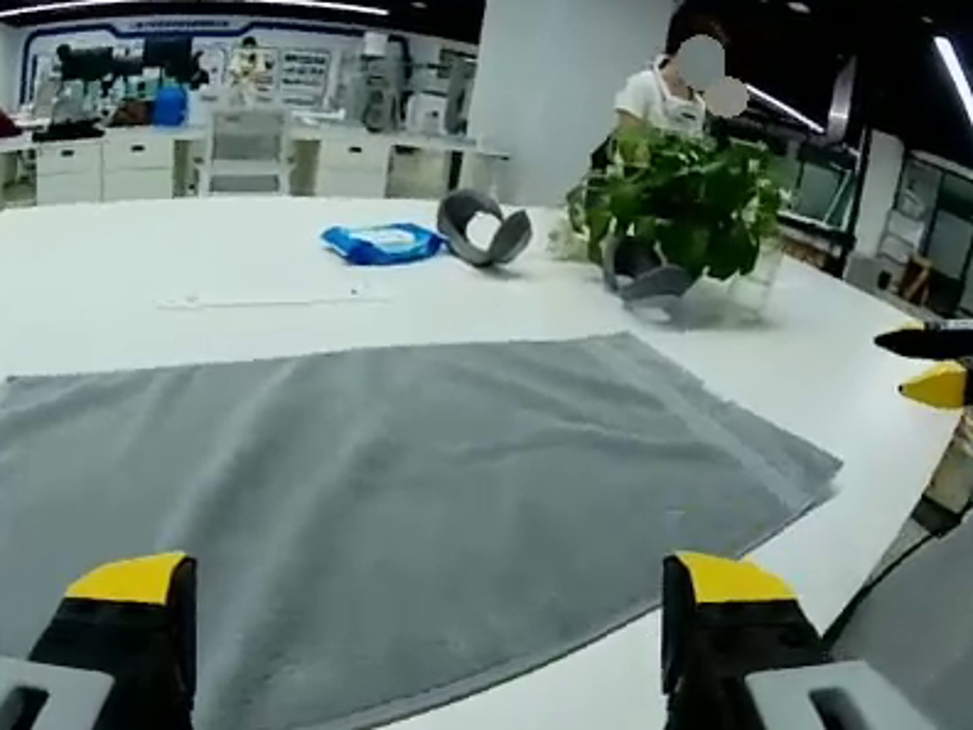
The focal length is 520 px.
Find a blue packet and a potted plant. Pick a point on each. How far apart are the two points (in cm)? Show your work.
Blue packet: pixel (396, 242), depth ≈ 79.5 cm
Potted plant: pixel (691, 205), depth ≈ 72.4 cm
Offset in the image plane ≈ 45.7 cm
Depth offset = 79.5 − 72.4 = 7.1 cm
Distance = √(offset in the image plane² + depth offset²) = √(45.7² + 7.1²) = 46.2 cm
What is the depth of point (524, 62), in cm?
339.9
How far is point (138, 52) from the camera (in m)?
4.608
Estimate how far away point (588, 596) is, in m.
0.265
